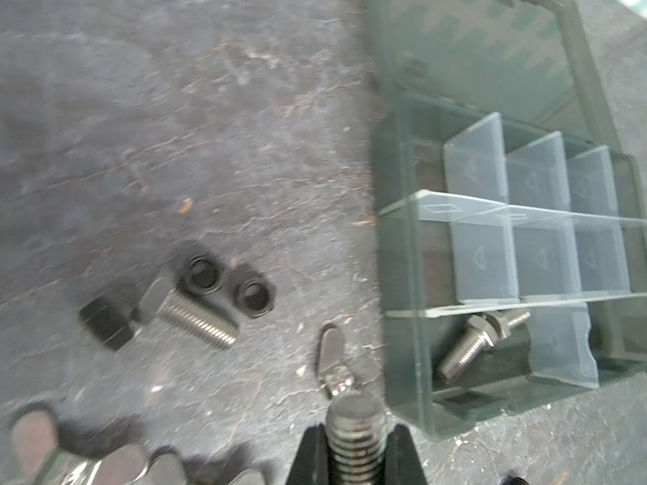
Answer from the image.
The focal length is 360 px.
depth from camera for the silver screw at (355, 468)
6.9 centimeters
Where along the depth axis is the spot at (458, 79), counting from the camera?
31.6 centimeters
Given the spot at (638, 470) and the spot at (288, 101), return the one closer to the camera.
The spot at (288, 101)
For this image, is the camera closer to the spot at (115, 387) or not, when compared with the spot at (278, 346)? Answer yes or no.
Yes
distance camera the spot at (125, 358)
18.6 centimeters
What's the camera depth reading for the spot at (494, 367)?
27.8 centimeters
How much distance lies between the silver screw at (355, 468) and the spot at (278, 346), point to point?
15.2 centimeters
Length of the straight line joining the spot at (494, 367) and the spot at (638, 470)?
23.6 centimeters
